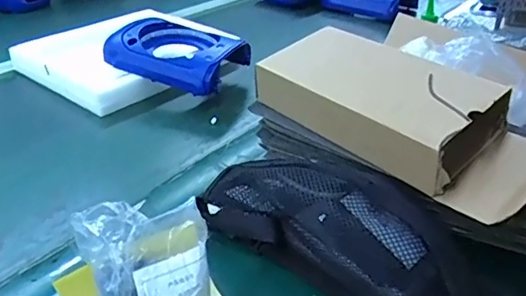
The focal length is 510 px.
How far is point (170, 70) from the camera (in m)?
0.885
